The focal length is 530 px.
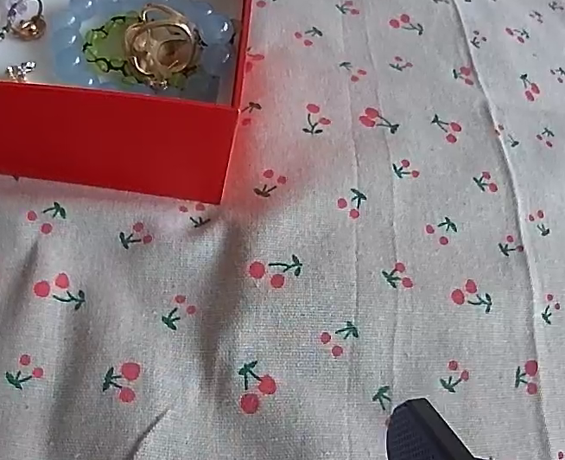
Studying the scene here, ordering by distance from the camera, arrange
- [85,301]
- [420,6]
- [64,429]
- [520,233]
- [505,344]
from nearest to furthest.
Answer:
[64,429] → [85,301] → [505,344] → [520,233] → [420,6]

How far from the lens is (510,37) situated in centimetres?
27.9

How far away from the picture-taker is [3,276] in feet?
0.566

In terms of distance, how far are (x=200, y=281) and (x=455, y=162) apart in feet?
0.409

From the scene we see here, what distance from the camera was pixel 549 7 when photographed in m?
0.310

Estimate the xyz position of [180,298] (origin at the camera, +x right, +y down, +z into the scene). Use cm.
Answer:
(-3.5, 2.4, 18.3)

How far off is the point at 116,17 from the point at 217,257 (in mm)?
101

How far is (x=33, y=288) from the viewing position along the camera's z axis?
0.173m

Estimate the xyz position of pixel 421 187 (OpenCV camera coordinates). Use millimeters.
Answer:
(59, -18, 217)

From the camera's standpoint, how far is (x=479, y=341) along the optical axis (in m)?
0.193

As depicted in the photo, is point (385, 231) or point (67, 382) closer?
point (67, 382)

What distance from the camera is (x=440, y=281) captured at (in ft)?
0.655

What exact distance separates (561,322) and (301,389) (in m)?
0.120

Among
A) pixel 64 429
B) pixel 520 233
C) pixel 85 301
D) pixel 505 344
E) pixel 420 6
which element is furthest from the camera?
pixel 420 6

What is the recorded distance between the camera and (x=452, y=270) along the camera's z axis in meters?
0.203

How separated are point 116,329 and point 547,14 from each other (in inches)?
12.87

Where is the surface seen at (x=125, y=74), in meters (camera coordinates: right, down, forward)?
(-0.055, -0.057, 0.180)

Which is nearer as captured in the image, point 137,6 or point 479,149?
point 137,6

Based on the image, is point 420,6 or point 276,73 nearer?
point 276,73

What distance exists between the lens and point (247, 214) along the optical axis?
0.198 meters

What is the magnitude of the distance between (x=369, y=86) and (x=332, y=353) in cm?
12.7

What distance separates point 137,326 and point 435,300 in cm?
11.1

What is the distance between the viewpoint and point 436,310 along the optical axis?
19.4 centimetres
